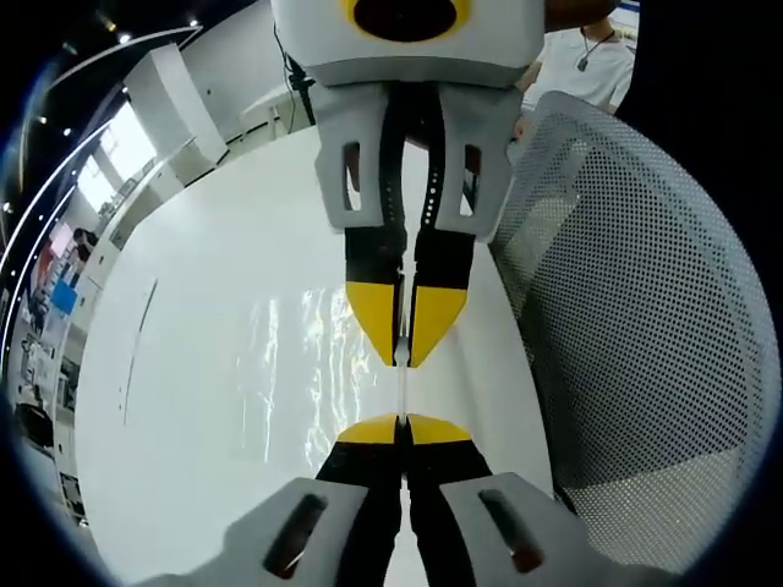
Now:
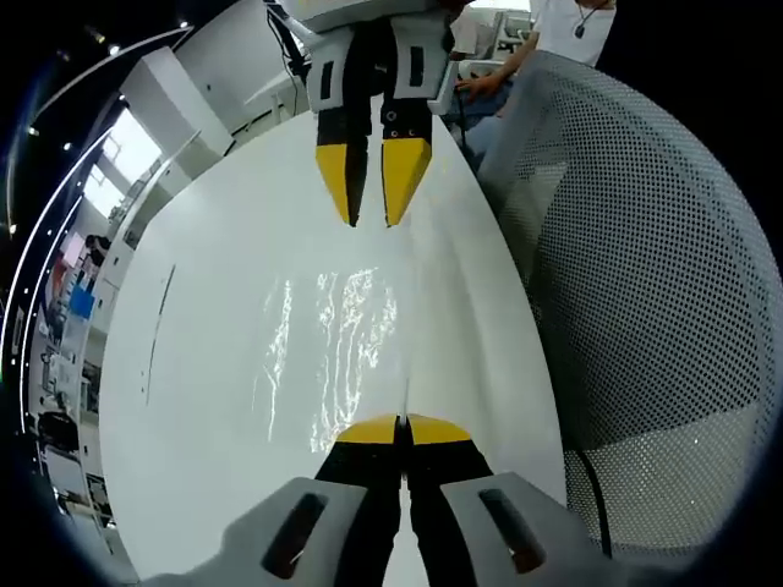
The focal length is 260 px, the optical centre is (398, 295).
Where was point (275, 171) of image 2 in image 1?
[266, 192]
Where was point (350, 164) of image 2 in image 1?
moved
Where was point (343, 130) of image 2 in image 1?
moved
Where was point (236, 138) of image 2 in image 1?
[230, 148]
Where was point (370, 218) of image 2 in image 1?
hidden
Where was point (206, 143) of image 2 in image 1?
[200, 149]
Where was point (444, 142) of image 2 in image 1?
hidden
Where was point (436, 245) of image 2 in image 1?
hidden
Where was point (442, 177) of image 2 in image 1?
hidden
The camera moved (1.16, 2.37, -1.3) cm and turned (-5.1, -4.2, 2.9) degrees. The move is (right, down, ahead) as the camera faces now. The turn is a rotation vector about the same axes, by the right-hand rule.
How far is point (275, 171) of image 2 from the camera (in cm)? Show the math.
Same point in image 1: (266, 192)
Lens distortion: too large to triangulate
Depth by eye ≈ 41.5 cm
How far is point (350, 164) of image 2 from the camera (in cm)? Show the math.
Same point in image 1: it moved, so can't triangulate
Depth by eye ≈ 13.9 cm
